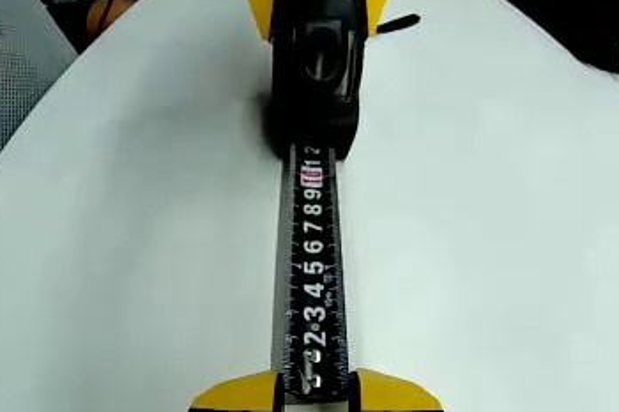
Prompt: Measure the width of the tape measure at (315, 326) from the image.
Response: roughly 1 inch

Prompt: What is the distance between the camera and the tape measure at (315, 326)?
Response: roughly 5 inches

